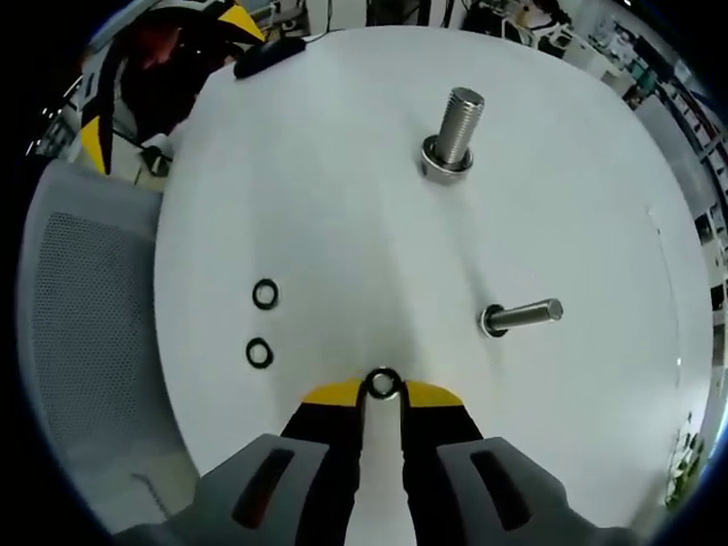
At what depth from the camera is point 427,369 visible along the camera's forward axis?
12.4cm

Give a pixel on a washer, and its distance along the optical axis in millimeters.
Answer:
(383, 386), 123 millimeters

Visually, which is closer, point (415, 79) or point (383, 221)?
point (383, 221)

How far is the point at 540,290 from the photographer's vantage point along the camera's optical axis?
133 mm

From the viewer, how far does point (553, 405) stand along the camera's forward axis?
0.11m

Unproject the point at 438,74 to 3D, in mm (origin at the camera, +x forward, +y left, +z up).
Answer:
(193, -75, 228)

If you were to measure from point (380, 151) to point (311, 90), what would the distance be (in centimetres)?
12.3

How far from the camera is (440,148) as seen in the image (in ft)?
0.43

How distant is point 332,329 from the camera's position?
13.1 centimetres

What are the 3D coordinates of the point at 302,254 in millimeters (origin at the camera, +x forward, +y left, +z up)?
(142, 42, 14)

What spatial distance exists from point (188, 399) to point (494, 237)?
24.2cm

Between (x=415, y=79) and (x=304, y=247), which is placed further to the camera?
(x=415, y=79)

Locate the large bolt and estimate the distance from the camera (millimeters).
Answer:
(454,135), 115 millimeters

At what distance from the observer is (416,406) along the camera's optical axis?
0.08 m

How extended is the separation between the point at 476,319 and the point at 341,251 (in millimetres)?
88

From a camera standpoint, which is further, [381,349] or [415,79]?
[415,79]

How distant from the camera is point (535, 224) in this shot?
0.14 metres

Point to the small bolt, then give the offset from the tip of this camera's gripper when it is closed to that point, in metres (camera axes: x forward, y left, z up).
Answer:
(522, 315), offset (-0.033, -0.064, 0.045)

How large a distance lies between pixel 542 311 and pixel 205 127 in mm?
329

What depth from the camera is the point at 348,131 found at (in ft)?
0.55
